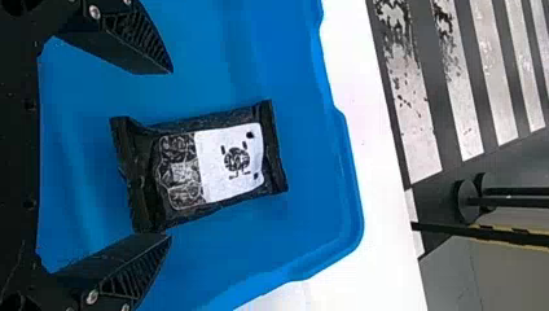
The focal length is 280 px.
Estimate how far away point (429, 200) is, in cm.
180.4
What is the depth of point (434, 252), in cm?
175.4
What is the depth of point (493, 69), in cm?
264.7
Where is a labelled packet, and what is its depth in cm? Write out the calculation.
Location: (198, 163)
Opposite edges: (123, 177), (277, 146)
Size in the image = sqrt((277 - 123)**2 + (177 - 146)**2) = 157 px
Actual size ~ 12.9 cm
Distance from the camera = focal length * actual size / size in the image = 280 * 12.9 / 157 = 23.0 cm
